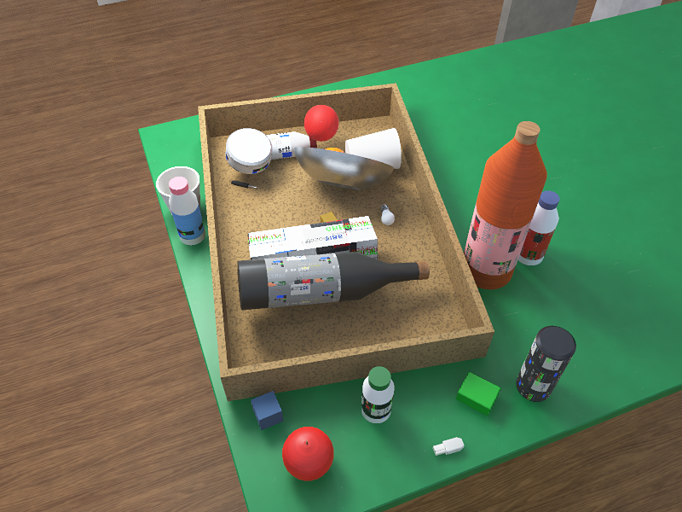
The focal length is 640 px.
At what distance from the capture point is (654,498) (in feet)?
5.829

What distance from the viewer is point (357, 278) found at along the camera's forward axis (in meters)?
0.975

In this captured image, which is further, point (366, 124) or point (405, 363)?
point (366, 124)

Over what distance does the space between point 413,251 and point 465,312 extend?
0.508 ft

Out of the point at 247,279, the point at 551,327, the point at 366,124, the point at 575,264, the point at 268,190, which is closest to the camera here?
the point at 551,327

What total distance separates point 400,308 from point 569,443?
1.110 meters

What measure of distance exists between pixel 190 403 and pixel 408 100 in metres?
1.143

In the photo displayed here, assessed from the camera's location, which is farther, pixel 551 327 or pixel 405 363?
pixel 405 363

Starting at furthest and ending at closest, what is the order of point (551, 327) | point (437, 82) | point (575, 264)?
point (437, 82)
point (575, 264)
point (551, 327)

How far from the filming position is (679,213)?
1.182 m

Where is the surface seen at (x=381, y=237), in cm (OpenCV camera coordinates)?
(7.2, -3.3, 114.0)

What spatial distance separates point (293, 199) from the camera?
3.931 feet

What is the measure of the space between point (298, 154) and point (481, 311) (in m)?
0.419

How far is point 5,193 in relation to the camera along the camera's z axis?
2.498m

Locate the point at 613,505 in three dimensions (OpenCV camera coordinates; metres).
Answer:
(0.752, 0.689, 1.765)

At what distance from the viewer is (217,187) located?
1.217 meters

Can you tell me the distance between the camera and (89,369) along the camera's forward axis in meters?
2.020

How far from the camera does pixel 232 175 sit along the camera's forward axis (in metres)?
1.237

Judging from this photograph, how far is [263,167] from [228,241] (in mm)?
159

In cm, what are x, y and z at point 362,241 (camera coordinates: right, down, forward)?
(3.5, -2.3, 102.3)

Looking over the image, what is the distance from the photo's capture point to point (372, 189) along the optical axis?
47.79 inches

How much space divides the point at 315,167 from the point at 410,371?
15.02 inches
